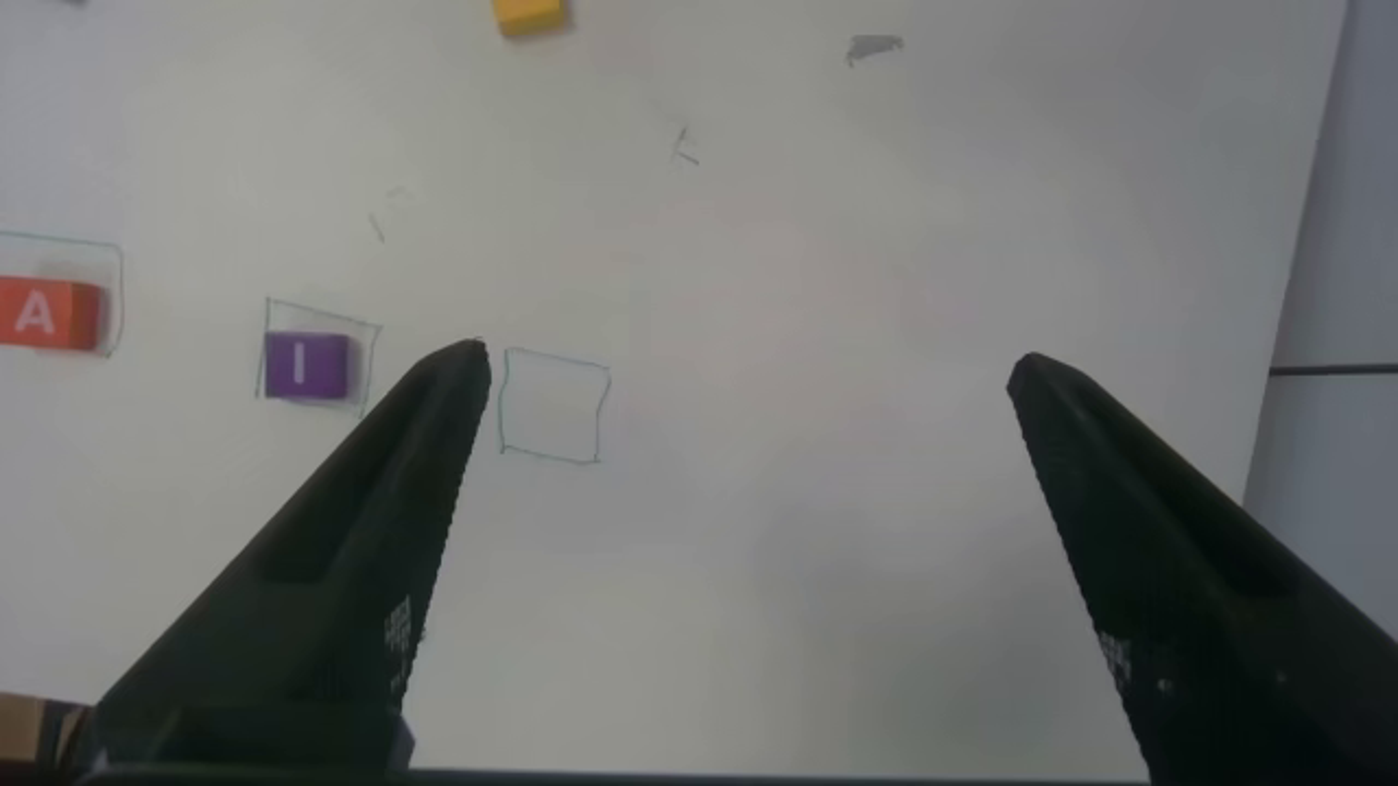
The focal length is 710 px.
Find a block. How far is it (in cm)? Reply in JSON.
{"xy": [51, 308], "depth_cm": 30.3}
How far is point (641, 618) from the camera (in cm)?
34.8
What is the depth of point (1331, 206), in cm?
36.4
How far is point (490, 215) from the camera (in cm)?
33.2
